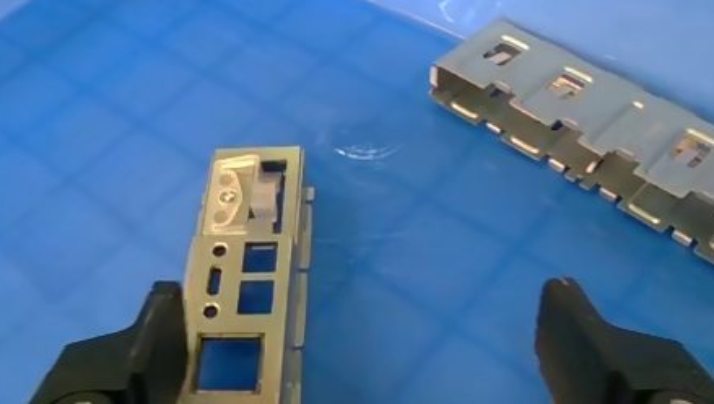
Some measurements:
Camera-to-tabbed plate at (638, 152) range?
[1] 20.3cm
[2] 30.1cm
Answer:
1
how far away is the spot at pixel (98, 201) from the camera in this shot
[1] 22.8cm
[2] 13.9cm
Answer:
1
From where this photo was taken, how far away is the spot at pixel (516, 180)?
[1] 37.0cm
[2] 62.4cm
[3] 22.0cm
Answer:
3
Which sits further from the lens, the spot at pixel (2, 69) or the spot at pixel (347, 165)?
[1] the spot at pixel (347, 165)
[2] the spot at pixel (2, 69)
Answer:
2
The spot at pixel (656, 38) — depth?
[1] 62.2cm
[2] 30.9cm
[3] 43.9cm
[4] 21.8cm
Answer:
4
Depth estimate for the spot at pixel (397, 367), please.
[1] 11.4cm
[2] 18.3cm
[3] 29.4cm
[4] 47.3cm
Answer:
2
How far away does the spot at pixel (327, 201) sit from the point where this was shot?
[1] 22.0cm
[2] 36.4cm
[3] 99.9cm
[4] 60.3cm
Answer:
1
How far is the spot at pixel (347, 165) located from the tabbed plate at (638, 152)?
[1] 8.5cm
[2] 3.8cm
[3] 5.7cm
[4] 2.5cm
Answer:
1
